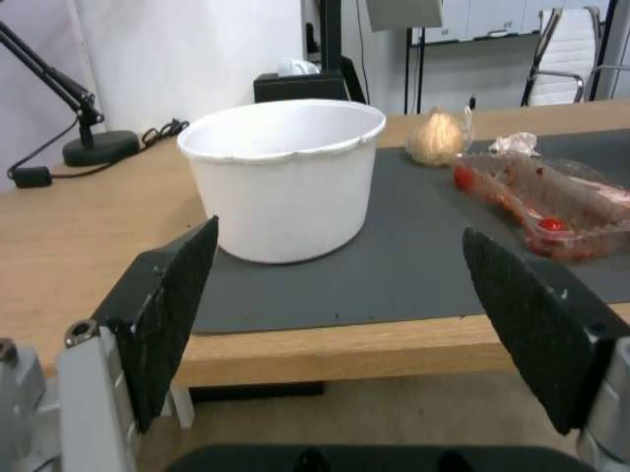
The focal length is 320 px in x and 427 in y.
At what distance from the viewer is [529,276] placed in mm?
88

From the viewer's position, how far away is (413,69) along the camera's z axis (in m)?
2.849

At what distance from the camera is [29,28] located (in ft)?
2.380

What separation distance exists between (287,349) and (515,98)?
346.5 centimetres

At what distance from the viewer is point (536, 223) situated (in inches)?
11.88

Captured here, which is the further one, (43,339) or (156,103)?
(156,103)

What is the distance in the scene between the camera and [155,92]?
81.5 cm

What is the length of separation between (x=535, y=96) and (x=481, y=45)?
85.6cm

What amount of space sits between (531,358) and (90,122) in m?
0.812

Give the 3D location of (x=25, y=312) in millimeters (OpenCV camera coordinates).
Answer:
(-270, 53, 294)

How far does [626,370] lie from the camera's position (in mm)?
66

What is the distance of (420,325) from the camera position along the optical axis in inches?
10.04

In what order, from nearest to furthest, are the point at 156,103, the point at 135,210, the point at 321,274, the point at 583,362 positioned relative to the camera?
the point at 583,362
the point at 321,274
the point at 135,210
the point at 156,103

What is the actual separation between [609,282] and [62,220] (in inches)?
25.25

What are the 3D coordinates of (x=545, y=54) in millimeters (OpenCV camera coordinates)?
(1580, -943, 2152)

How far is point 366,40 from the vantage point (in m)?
2.785

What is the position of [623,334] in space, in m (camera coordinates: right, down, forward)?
(0.069, 0.016, 0.070)

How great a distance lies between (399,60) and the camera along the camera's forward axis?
284.3cm

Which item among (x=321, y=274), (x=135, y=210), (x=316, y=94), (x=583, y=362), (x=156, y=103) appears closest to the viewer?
(x=583, y=362)

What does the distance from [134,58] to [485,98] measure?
3.045 m

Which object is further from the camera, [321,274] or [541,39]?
[541,39]

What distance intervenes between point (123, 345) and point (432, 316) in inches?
9.31

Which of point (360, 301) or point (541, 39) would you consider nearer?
point (360, 301)
